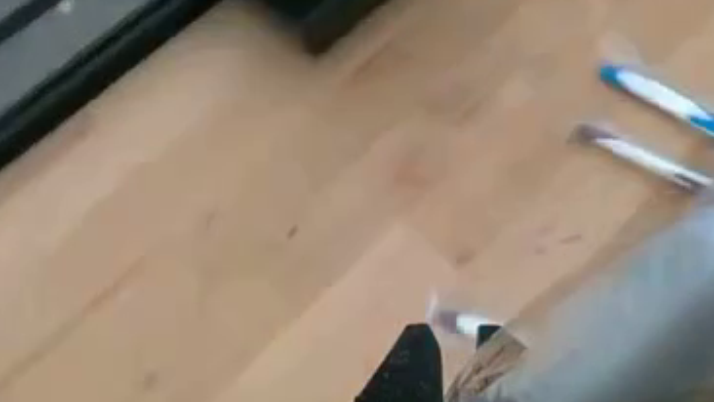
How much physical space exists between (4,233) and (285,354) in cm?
19.1

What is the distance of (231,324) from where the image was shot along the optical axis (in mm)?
348

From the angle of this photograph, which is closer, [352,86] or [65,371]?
[65,371]

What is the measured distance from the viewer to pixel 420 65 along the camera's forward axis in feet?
1.33

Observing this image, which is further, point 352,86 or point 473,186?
point 352,86

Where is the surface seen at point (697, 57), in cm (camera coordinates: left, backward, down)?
(-21.1, -38.2, -8.9)

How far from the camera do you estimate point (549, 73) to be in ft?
1.28

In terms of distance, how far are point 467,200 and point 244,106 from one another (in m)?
0.15

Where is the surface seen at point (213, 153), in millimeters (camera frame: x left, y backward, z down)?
(87, -396, -29)

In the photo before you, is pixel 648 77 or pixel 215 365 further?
pixel 648 77

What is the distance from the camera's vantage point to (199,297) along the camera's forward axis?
358 millimetres

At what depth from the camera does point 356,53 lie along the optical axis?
415 mm

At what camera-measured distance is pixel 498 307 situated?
0.33m

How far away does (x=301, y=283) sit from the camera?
13.91 inches

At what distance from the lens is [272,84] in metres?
0.41

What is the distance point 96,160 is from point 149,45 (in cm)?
8.5

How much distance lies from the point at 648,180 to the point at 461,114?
11.6 centimetres

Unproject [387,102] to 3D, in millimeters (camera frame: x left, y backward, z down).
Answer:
(-19, -396, -61)

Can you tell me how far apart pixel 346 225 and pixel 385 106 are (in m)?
0.08

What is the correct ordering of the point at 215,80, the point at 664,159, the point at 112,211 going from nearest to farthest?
the point at 664,159 → the point at 112,211 → the point at 215,80

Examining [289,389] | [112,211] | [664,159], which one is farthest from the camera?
[112,211]

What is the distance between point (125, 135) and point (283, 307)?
0.514 feet

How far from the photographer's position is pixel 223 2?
17.55 inches
